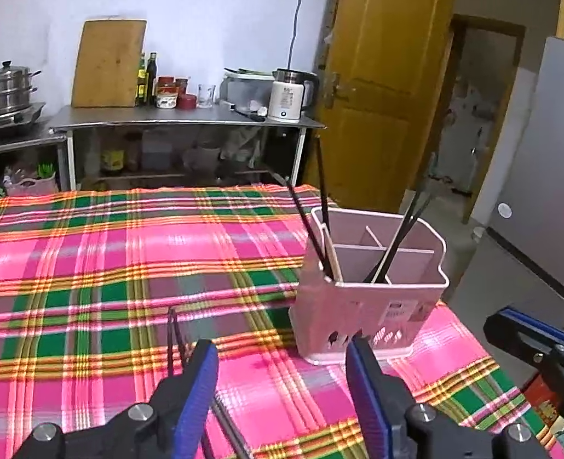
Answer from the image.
Looking at this photo, what's the depth of the point at [119, 275]?
0.41 meters
How far away does the point at [504, 357] sit from the point where this was shot?
1.00 meters
Tell me the distance between the point at [199, 413] and the point at [338, 140].
1.74 meters
what depth is the point at [434, 49] at
1.69 meters
The point at [199, 413] — depth?
0.08 meters
Where along the depth axis is the point at [236, 27], counting from the camera?
1.53 meters
